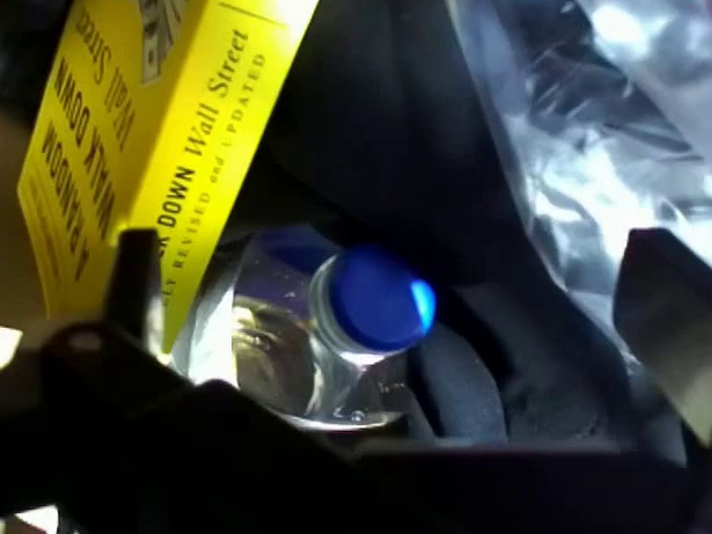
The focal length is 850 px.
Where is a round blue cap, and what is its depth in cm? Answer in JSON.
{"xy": [383, 300], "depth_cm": 23.1}
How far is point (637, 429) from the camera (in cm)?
24.1
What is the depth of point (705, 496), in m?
0.078
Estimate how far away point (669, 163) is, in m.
0.206
